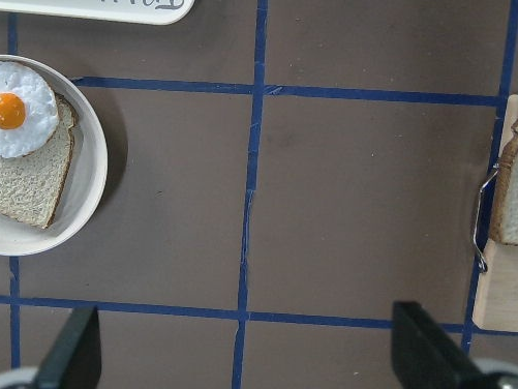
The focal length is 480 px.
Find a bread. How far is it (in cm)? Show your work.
Pixel: (513, 207)
Endpoints: (512, 126), (512, 244)
Size in the image = 244 - 126 = 118 px
Actual size: about 11.3 cm
Distance from the camera = focal length * actual size / size in the image = 480 * 11.3 / 118 = 46.0 cm
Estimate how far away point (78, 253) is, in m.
0.507
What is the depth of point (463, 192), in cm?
48.1
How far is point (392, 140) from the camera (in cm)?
47.6
